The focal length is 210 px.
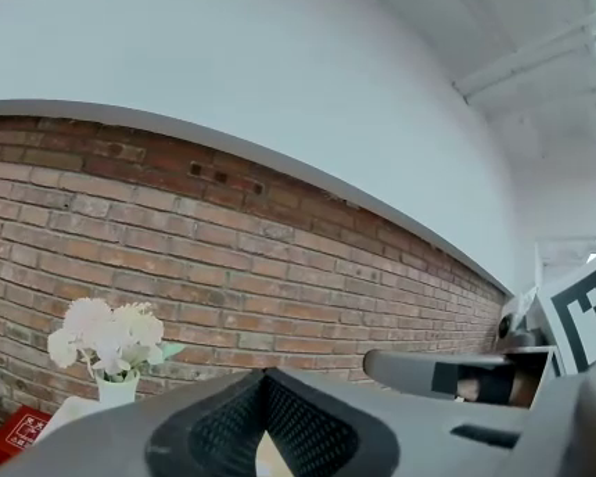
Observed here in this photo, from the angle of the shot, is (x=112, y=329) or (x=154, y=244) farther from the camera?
(x=154, y=244)

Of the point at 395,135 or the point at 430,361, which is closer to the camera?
the point at 430,361

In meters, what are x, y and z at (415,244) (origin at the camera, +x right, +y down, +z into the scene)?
(0.592, 0.021, 1.026)

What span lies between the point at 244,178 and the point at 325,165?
0.24m

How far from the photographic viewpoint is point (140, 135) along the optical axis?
49.4cm

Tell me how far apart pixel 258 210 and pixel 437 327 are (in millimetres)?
1237

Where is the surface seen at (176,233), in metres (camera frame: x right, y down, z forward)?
(-0.335, -0.021, 0.523)

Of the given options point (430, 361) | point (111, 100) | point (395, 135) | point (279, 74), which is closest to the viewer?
point (430, 361)

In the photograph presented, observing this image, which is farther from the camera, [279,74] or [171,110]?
[279,74]

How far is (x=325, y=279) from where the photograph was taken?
0.74m

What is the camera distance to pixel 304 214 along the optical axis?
2.382 ft

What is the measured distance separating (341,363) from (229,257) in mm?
604

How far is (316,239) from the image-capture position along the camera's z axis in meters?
0.74

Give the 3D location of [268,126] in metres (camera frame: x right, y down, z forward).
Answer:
(-0.071, -0.300, 0.533)

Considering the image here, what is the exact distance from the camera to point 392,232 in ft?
3.10

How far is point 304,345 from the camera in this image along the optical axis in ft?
2.21

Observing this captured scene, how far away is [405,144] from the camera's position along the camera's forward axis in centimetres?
82.4

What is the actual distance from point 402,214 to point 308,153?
42.7 cm

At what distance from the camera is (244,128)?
0.50m

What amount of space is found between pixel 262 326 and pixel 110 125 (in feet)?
2.60

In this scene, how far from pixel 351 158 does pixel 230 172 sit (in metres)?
0.38

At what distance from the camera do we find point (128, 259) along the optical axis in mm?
450

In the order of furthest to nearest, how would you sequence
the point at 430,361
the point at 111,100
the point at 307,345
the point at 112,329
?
the point at 307,345
the point at 111,100
the point at 112,329
the point at 430,361
